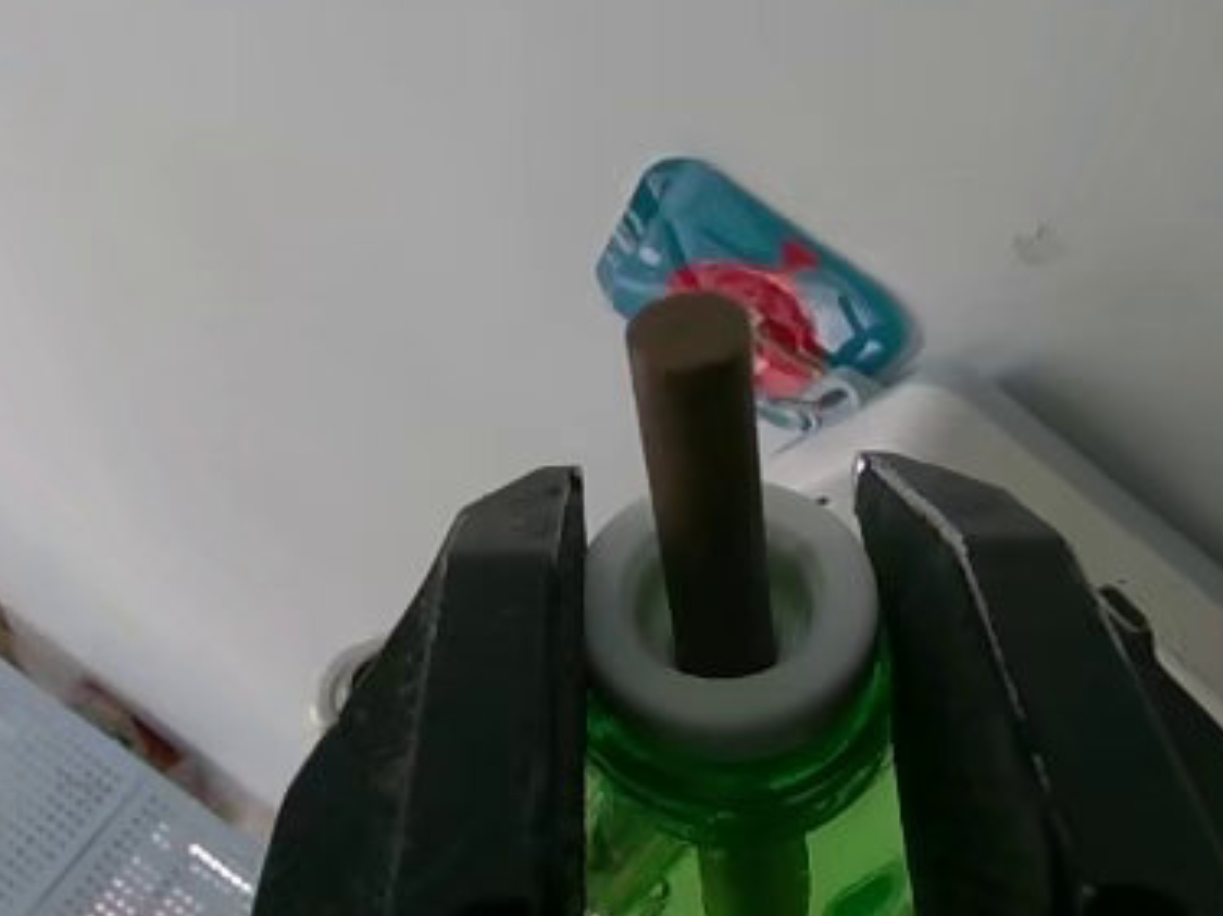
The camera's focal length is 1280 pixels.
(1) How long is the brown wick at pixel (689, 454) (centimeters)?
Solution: Along its longest axis, the brown wick at pixel (689, 454) measures 2.6 cm.
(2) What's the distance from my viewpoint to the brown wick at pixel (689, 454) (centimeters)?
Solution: Relative to the camera, the brown wick at pixel (689, 454) sits at a depth of 8.1 cm.
